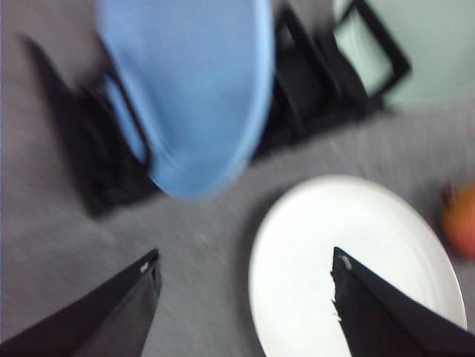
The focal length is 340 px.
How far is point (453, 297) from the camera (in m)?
0.335
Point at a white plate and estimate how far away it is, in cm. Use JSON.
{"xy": [352, 213], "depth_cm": 34.7}
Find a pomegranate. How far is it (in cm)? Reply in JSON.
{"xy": [459, 201], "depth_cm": 34.3}
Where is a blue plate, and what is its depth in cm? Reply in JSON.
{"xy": [194, 59], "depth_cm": 25.7}
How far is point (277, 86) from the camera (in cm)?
29.8
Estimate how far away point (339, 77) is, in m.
0.386
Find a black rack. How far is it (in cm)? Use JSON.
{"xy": [320, 94], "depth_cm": 34.1}
